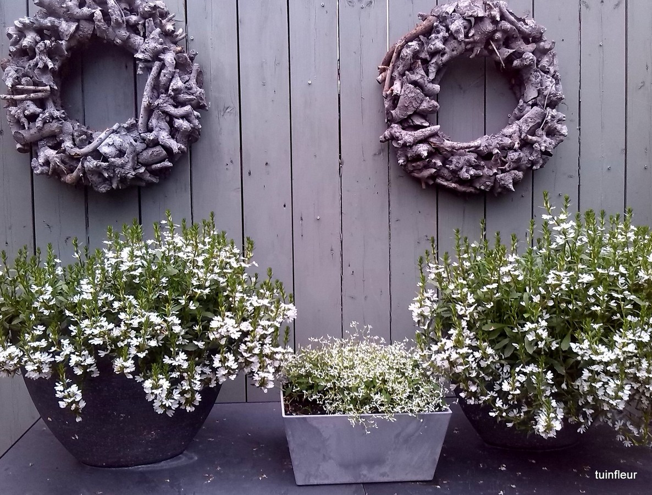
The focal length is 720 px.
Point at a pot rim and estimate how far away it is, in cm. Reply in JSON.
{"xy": [361, 415], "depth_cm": 166.1}
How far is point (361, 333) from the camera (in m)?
2.205
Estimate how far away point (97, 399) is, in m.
1.652
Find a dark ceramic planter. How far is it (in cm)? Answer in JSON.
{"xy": [119, 422], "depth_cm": 167.5}
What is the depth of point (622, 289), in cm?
159.5
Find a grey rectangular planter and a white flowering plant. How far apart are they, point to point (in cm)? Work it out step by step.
Grey rectangular planter: at (363, 449), depth ≈ 168.0 cm
White flowering plant: at (359, 379), depth ≈ 171.8 cm
Offset across the image ≈ 15.6 cm
Depth offset = 171.8 - 168.0 = 3.8 cm
Total distance = sqrt(offset across the image^2 + depth offset^2) = sqrt(15.6^2 + 3.8^2) = 16.1 cm
